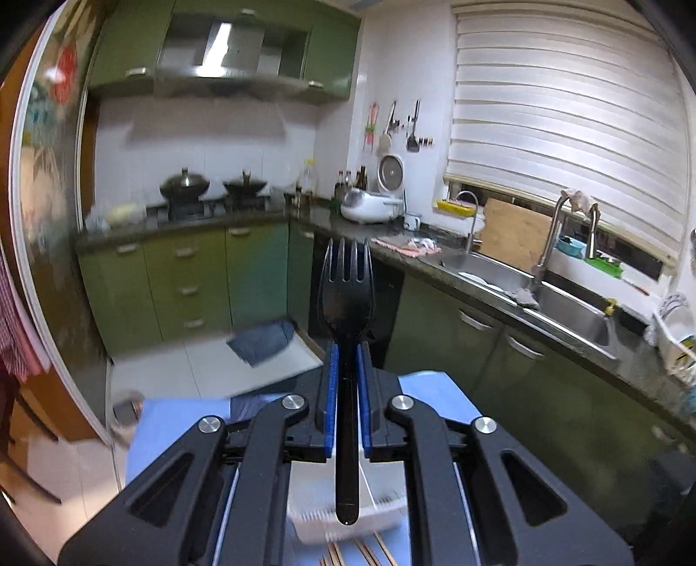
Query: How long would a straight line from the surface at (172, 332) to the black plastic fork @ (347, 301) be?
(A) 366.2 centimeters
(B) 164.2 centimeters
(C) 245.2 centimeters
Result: B
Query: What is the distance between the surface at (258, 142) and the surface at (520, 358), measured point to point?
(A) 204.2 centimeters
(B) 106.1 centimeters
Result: A
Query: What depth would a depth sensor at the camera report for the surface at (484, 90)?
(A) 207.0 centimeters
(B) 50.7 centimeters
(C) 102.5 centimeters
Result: C
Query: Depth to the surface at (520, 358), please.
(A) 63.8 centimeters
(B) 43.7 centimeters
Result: A
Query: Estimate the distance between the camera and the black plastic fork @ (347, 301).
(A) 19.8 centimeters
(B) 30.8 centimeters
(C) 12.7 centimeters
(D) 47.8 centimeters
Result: C
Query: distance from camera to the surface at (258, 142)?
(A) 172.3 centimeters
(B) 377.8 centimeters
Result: A
